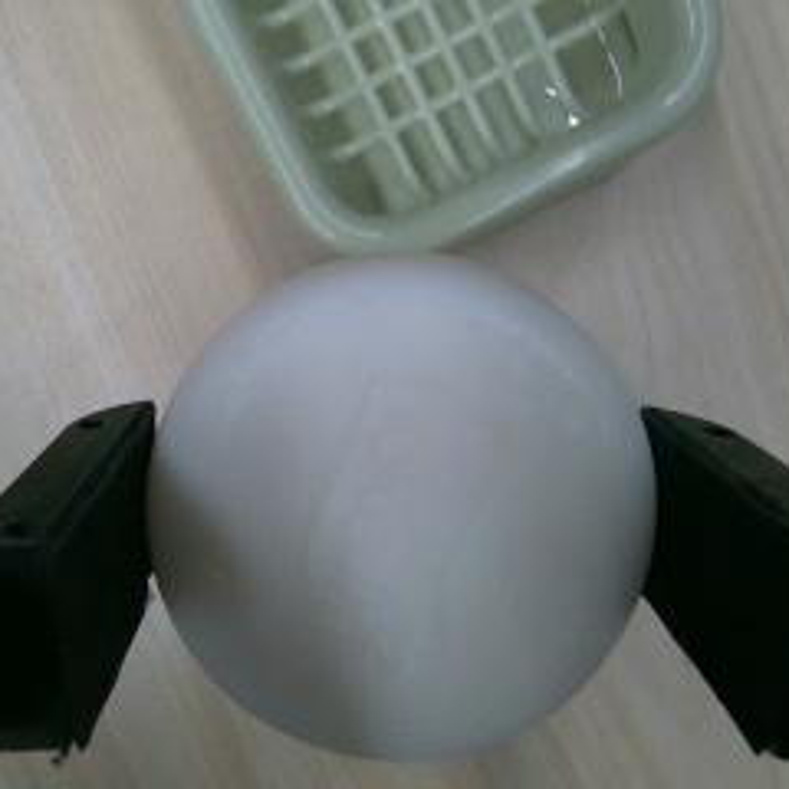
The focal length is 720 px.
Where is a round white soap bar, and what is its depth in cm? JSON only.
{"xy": [402, 484], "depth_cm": 7.2}
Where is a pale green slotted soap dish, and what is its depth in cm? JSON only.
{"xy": [442, 110], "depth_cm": 14.6}
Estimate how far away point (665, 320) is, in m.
0.163
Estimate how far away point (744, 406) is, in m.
0.165
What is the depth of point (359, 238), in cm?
13.1
